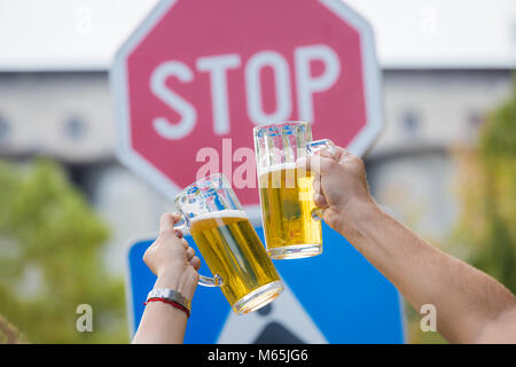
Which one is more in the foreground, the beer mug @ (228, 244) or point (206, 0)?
the beer mug @ (228, 244)
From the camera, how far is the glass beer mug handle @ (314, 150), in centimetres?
133 cm
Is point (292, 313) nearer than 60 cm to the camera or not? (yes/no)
no
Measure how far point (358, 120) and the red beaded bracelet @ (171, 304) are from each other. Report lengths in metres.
0.54 m
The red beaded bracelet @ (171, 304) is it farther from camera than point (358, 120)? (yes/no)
no
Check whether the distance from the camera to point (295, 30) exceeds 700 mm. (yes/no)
yes
